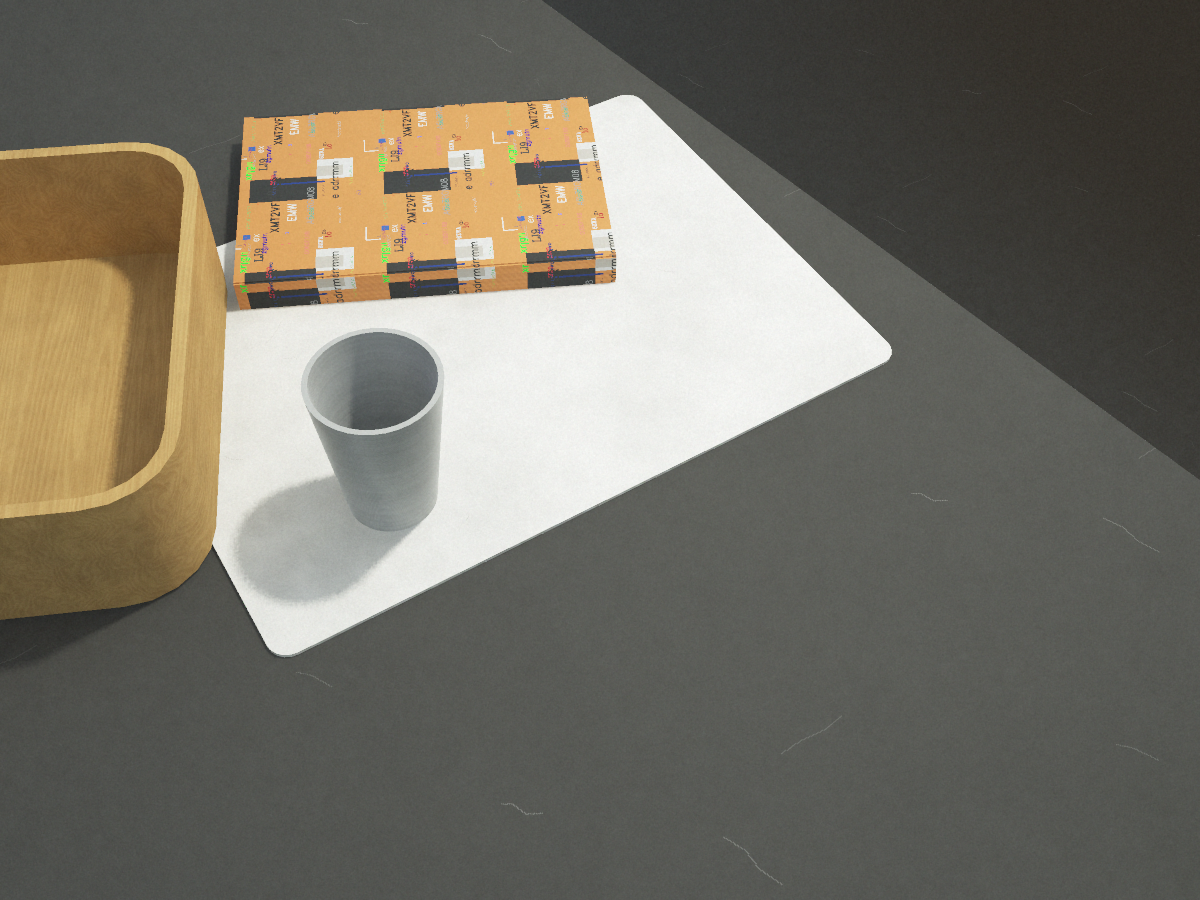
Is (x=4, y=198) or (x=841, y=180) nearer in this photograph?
(x=4, y=198)

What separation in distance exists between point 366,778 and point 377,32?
588 mm

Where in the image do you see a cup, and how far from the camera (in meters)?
(375, 398), 0.702 meters

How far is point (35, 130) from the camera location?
911 mm

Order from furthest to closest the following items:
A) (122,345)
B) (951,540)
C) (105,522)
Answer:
(122,345), (951,540), (105,522)

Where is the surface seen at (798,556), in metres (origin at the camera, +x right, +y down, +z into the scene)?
(0.105, 0.056, 0.707)

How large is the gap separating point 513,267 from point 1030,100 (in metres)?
1.359

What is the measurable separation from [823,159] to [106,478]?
1316 millimetres

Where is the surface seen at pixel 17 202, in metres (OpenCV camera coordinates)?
(-0.342, -0.145, 0.788)

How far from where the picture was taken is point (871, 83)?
6.372 ft

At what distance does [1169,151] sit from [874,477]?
135.6cm

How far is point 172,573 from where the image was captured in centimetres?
67.7

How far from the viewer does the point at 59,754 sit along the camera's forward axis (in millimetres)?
631

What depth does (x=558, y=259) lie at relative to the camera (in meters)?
0.809

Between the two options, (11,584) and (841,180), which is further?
(841,180)

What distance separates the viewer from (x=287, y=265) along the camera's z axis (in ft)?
2.629

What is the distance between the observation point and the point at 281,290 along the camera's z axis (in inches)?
31.48

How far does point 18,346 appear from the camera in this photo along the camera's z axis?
30.81 inches
